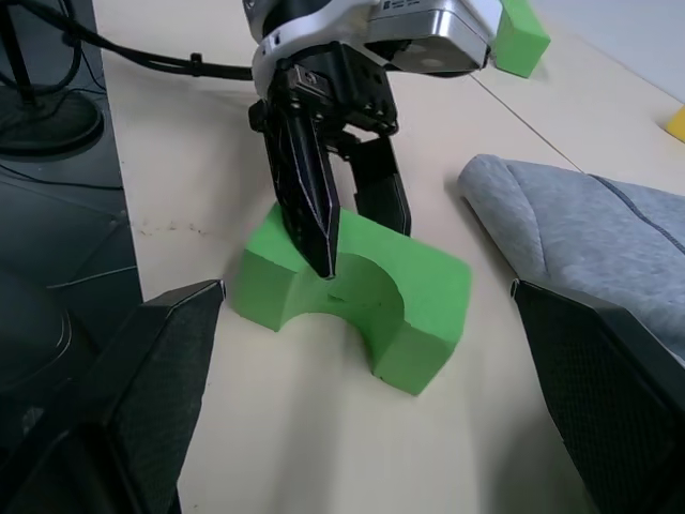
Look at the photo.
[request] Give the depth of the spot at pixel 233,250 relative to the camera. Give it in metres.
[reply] 0.224 metres
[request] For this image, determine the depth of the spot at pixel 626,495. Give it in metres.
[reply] 0.062 metres
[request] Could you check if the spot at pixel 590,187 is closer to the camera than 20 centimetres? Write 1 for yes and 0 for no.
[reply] 0
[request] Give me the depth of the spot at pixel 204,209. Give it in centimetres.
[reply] 24.0 centimetres
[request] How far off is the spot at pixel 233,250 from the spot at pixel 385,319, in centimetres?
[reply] 9.2 centimetres
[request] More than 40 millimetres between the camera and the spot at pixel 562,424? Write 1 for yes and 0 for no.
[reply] 1
